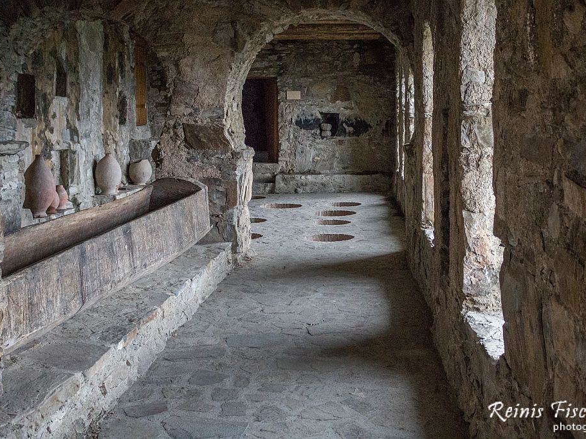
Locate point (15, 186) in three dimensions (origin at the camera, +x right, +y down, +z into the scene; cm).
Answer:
(-256, -30, 559)

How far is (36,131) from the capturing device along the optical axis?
6341 millimetres

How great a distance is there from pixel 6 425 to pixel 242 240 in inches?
147

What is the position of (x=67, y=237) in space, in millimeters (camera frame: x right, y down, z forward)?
(-1259, 101, 3397)

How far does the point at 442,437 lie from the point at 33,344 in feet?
6.14

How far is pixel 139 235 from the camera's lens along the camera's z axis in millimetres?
3552

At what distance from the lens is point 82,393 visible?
8.46 ft

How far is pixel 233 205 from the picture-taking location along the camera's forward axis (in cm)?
544

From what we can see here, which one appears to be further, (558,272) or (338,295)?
(338,295)

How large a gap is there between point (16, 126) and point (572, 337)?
5.72 metres

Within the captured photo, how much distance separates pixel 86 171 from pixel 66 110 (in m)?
0.76

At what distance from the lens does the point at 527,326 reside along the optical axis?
1.74 meters

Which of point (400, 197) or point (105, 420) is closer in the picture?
point (105, 420)

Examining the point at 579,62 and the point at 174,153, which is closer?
the point at 579,62

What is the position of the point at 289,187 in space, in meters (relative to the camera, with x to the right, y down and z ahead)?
(-0.07, -0.59, 11.20)

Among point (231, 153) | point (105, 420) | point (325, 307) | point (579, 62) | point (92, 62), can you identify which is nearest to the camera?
point (579, 62)

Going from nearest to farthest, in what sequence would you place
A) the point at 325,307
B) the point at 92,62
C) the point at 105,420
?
the point at 105,420, the point at 325,307, the point at 92,62

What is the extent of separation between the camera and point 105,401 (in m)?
2.78

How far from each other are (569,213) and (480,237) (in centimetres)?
152

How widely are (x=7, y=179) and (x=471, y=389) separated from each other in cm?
455

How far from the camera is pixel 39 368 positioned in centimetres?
253

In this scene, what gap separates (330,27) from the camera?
9330 mm

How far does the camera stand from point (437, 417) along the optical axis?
2724 millimetres
